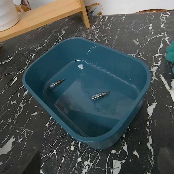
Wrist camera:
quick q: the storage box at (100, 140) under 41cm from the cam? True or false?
True.

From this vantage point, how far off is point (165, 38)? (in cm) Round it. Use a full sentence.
Point (165, 38) is at a depth of 36cm.

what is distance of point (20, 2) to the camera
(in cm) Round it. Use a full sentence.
The z-distance from the camera to point (20, 2) is 71cm.

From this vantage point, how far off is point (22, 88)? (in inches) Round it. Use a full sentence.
The range from the camera to point (22, 88) is 16in.

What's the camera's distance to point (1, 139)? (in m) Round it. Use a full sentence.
Looking through the camera, point (1, 139) is about 0.32m away.

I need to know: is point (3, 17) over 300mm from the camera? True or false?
True.

